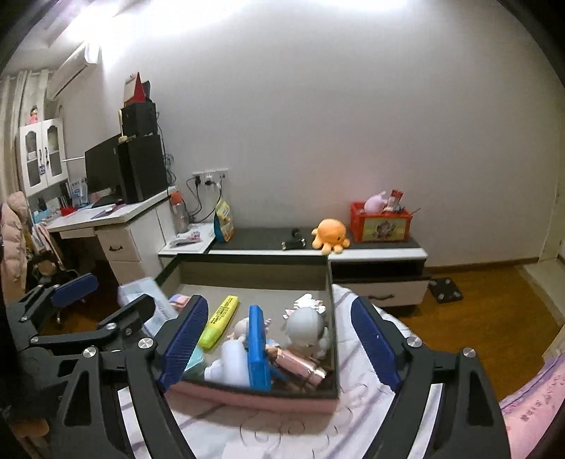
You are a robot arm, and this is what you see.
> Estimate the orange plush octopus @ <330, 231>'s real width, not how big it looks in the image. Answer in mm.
Something like 156 mm.
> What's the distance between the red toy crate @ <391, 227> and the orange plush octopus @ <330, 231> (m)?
~0.359 m
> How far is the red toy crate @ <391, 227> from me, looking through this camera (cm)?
It's 106.0 cm away.
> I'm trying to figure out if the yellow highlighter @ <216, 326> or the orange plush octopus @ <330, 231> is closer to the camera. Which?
Should be the yellow highlighter.
